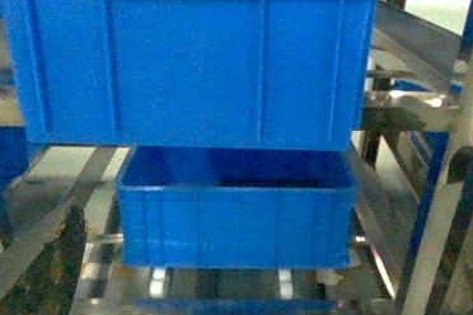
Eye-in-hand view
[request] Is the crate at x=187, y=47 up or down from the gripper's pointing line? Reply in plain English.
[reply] In the end effector's frame, the vertical direction toward the crate at x=187, y=47 is down.
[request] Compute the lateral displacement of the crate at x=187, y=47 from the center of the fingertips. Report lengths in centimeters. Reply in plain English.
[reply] Taken left-right from the claw, the crate at x=187, y=47 is located 6.7 cm to the left.
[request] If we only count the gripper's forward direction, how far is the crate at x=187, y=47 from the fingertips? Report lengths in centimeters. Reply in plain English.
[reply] For the fingertips to be even with the crate at x=187, y=47, the arm must advance 33.6 cm.
